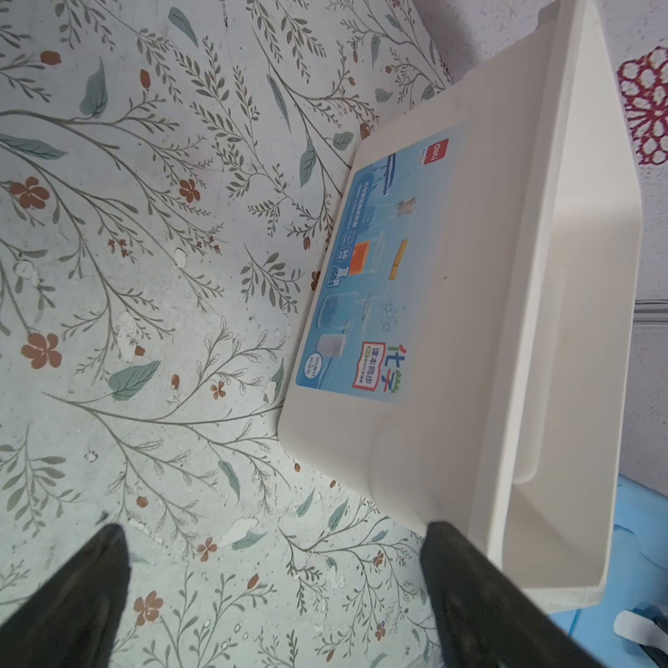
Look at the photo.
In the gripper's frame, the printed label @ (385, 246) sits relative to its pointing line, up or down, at 2.0 cm up.
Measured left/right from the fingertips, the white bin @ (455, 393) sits 8.7 cm to the right.
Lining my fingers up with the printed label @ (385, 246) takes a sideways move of 7.6 cm to the right.
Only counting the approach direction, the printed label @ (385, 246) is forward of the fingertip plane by 19.6 cm.
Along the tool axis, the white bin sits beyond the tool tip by 8.8 cm.
